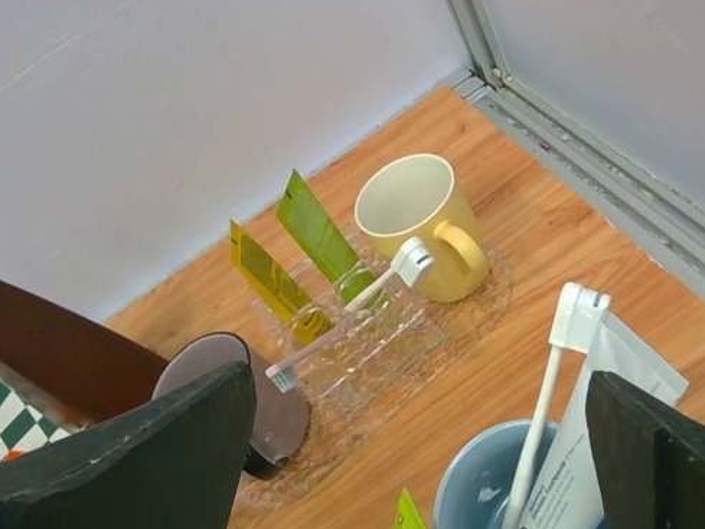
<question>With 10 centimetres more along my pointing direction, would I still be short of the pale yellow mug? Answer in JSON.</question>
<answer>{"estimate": true}</answer>
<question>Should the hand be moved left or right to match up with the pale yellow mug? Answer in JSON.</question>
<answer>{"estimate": "left"}</answer>
